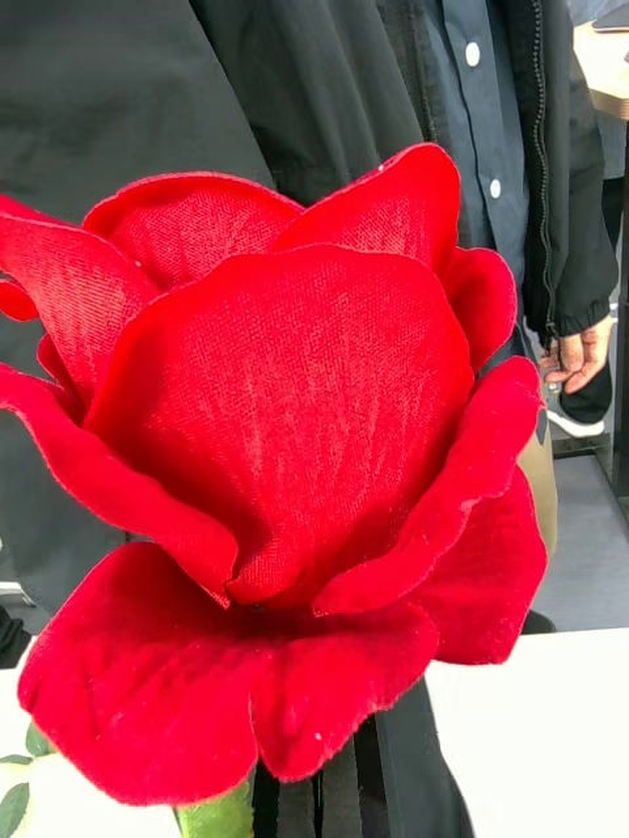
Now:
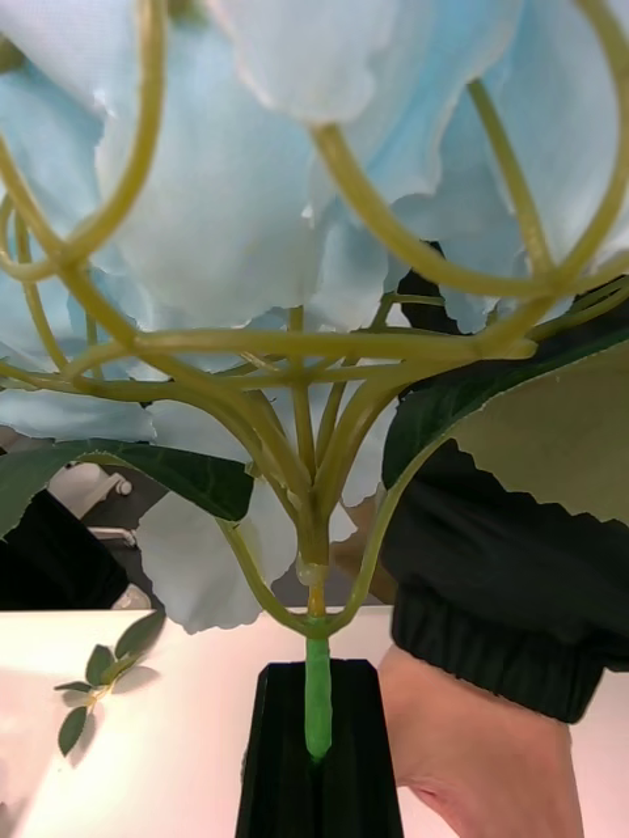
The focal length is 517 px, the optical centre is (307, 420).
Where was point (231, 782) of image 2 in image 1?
out of view
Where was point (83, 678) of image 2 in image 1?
[19, 749]
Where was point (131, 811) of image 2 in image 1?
out of view
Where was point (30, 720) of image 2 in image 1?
out of view
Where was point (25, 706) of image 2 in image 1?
out of view
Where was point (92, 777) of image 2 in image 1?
out of view
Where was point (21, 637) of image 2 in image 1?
out of view
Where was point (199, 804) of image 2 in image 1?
out of view
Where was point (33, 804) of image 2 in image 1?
out of view
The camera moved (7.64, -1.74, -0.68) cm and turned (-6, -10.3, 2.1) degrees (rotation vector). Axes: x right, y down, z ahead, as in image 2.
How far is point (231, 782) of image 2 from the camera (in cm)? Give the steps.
Match in image 1: out of view, so can't triangulate
Depth ≈ 40.1 cm
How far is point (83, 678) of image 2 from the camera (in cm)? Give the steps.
Match in image 1: (19, 749)
Lens distortion: small
With the camera's turn undone = (19, 749) rotated by (6, 10.3, -2.1) degrees = (152, 664)
Parallax in x = 152 - 83 = 69 px
Pixels from centre = 152 - 307 = -155 px
Depth = (focal length * move right - pixels from centre * move ahead) / parallax = (517 * 7.64 - (-155) * (-0.68)) / 69 = (3949.88 - 105.4) / 69 = 3844.48 / 69 = 55.7 cm
